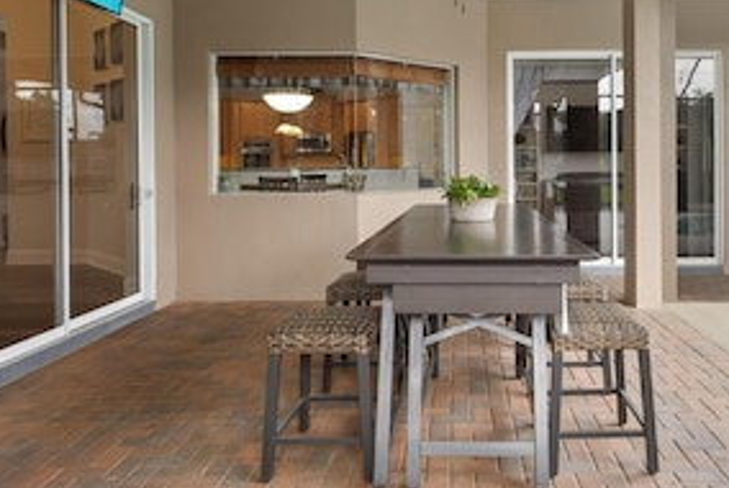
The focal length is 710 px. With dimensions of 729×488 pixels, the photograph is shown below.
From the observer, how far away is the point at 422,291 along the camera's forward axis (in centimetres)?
251

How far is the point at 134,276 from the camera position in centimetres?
579

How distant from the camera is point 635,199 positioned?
204 inches

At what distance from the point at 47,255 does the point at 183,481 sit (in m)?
2.35

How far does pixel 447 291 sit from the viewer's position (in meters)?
2.48

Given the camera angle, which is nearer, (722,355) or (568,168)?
(722,355)

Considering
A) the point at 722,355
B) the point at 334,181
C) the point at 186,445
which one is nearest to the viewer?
the point at 186,445

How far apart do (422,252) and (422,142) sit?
409 cm

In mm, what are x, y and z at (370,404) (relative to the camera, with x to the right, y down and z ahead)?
(46, 584, 2734)

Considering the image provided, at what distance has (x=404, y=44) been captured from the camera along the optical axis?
612 cm

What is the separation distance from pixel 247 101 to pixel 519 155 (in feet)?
8.83

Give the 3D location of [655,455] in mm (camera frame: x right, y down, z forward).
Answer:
(1080, 775, 2563)

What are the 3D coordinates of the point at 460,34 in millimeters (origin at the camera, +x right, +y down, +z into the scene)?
(934, -1992, 6547)

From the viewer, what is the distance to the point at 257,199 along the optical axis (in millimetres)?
6108

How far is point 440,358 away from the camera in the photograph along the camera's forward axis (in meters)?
4.19

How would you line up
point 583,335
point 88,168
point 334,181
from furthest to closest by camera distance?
1. point 334,181
2. point 88,168
3. point 583,335

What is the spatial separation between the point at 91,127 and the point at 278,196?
1.56 metres

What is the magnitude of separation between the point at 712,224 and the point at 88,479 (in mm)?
5973

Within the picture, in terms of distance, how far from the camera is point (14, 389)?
4.06 meters

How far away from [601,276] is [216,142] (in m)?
3.80

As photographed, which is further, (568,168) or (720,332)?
(568,168)

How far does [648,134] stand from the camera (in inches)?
201

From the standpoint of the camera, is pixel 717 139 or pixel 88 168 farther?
pixel 717 139
